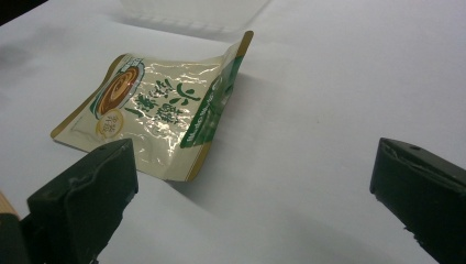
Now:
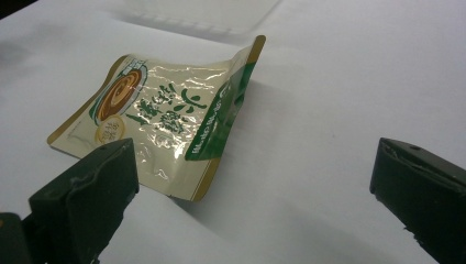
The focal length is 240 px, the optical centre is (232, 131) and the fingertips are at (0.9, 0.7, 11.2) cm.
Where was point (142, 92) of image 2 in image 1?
[139, 88]
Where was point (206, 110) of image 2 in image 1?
[200, 102]
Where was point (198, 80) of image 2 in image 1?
[192, 75]
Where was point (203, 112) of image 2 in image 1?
[197, 104]
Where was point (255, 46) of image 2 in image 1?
[243, 41]
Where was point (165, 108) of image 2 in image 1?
[161, 101]
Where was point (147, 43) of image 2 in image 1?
[144, 43]
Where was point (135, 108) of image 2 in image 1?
[133, 102]
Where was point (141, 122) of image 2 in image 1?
[138, 115]
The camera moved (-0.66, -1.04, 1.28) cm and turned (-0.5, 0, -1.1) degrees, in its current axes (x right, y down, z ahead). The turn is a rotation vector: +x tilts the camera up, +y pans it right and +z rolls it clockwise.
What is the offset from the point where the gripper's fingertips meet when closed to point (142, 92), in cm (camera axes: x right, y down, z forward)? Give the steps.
Match in image 1: (139, 88)
Lens distortion: small
Without the rotation = (139, 88) rotated by (0.5, 0, 1.1) degrees = (140, 84)
Disparity in y = 84 - 92 = -8 px, too small to triangulate
Estimated depth: about 21.1 cm
Right of the camera = (x - centre x) * depth / focal length = (142 - 232) * 21.1 / 240 = -7.9 cm
Down from the camera = (y - centre y) * depth / focal length = (92 - 131) * 21.1 / 240 = -3.4 cm
Offset = (right, down, depth) - fingertips = (-7.9, -3.4, 21.1) - (0.9, 0.7, 11.2) = (-8.8, -4.1, 9.9) cm
Would closing now pinch that exact spot? no
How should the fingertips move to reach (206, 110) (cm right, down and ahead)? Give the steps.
Match in image 1: (200, 102)
Lens distortion: small
Without the rotation = (200, 102) rotated by (0.5, 0, 1.1) degrees = (201, 99)
Disparity in y = 99 - 110 = -11 px
Pixels from centre = 99 - 131 = -32 px
Depth = (focal length * move down - pixels from centre * move ahead) / disparity = (240 * (-1.04) - (-32) * 1.28) / (-11) = (-249.6 - (-40.96)) / (-11) = -208.64 / (-11) = 19.0 cm
Right of the camera = (x - centre x) * depth / focal length = (206 - 232) * 19.0 / 240 = -2.1 cm
Down from the camera = (y - centre y) * depth / focal length = (110 - 131) * 19.0 / 240 = -1.7 cm
Offset = (right, down, depth) - fingertips = (-2.1, -1.7, 19.0) - (0.9, 0.7, 11.2) = (-3.0, -2.4, 7.8) cm
Would closing now pinch that exact spot? no
